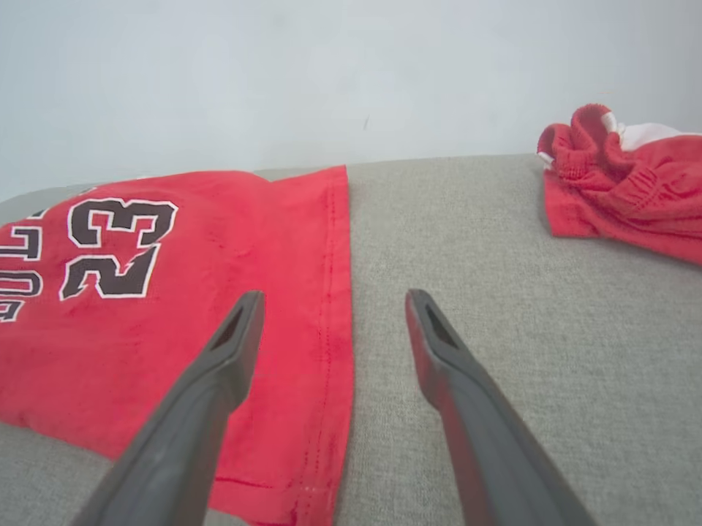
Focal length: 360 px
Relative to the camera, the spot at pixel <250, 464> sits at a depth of 14 centimeters.
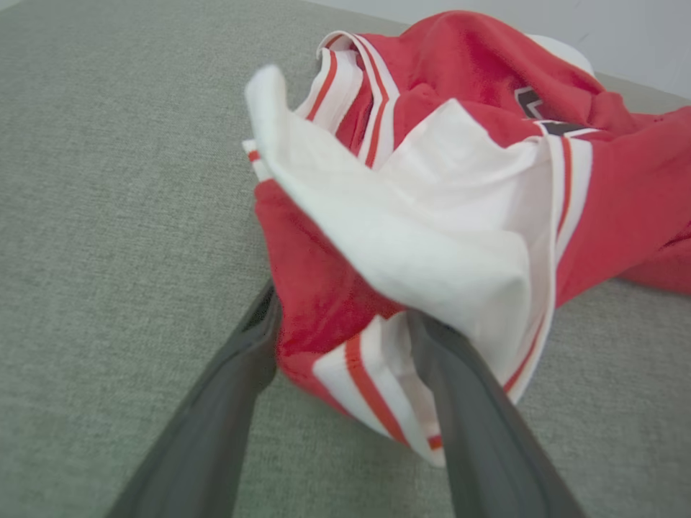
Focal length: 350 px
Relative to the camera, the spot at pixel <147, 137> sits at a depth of 15 centimeters.
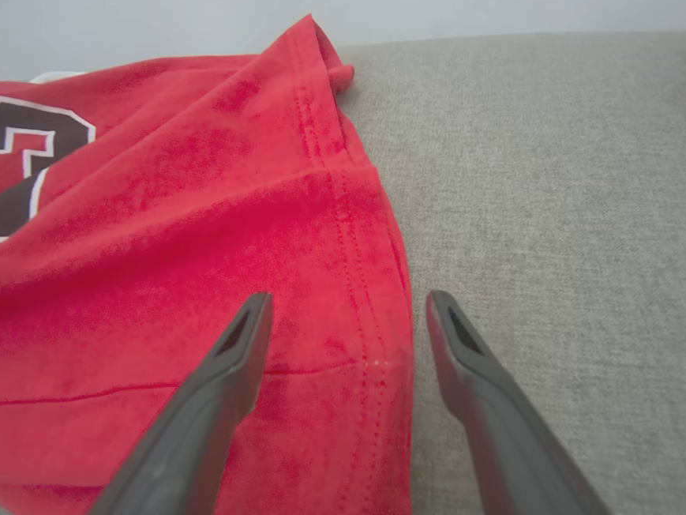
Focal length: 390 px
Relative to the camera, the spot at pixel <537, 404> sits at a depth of 10 centimeters.
